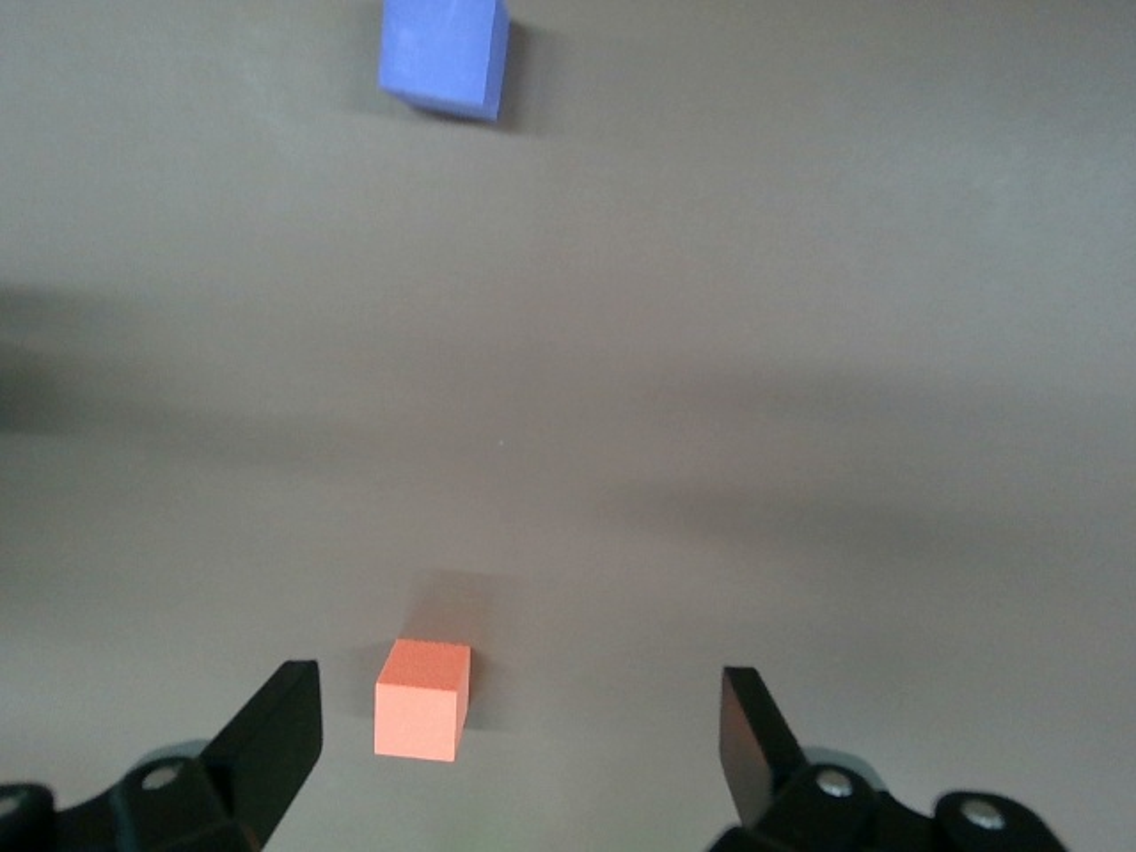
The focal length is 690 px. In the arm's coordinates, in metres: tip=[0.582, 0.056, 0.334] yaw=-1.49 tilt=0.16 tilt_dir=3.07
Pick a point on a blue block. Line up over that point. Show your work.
Blue block: at (444, 45)
Spot straight below the gripper: (563, 387)
Offset right in the picture ≈ -0.060 m
Offset up in the picture ≈ 0.203 m
Picture right, in the arm's axes = (cos(yaw), sin(yaw)) = (cos(-1.49), sin(-1.49)) = (0.081, -0.997)
Picture up, in the arm's axes = (-sin(yaw), cos(yaw)) = (0.997, 0.081)
Move = offset right × picture right + offset up × picture up = -0.060 × (0.081, -0.997) + 0.203 × (0.997, 0.081) = (0.198, 0.076) m
New position = tip + move = (0.582, 0.056) + (0.198, 0.076) = (0.780, 0.132) m
Distance to move = √(0.198² + 0.076²) = 0.212 m
Lined up before the move (within 0.02 m)? 0.212 ≥ 0.02, so no
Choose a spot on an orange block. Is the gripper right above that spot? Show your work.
Orange block: at (423, 678)
Spot straight below the gripper: (563, 387)
Offset right in the picture ≈ -0.105 m
Offset up in the picture ≈ -0.212 m
Picture right, in the arm's axes = (cos(yaw), sin(yaw)) = (cos(-1.49), sin(-1.49)) = (0.081, -0.997)
Picture up, in the arm's axes = (-sin(yaw), cos(yaw)) = (0.997, 0.081)
Move = offset right × picture right + offset up × picture up = -0.105 × (0.081, -0.997) + (-0.212) × (0.997, 0.081) = (-0.220, 0.088) m
New position = tip + move = (0.582, 0.056) + (-0.220, 0.088) = (0.362, 0.144) m
Distance to move = √((-0.220)² + 0.088²) = 0.237 m
Lined up (within 0.02 m)? 0.237 ≥ 0.02, so no
